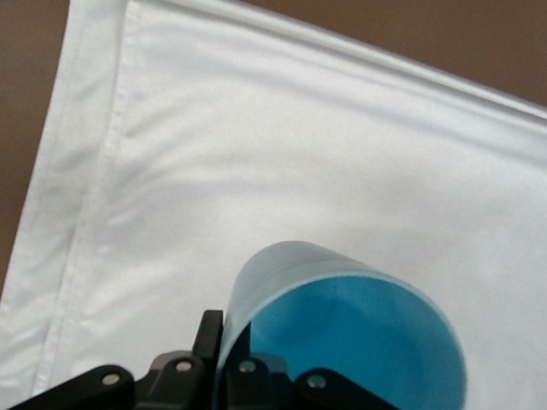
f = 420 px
Can you tell if the spot at pixel x=520, y=54 is closer to the camera than the cup @ x=346, y=348? True or false? False
the depth at the spot at pixel x=99, y=110? A rough figure will do. 29 cm
distance from camera to the spot at pixel x=363, y=131? A rough figure will do. 32 cm
what depth is the spot at pixel x=318, y=287 at
A rough figure will do. 22 cm
What distance separates the spot at pixel x=140, y=356 from the camera? A rough figure will do. 33 cm
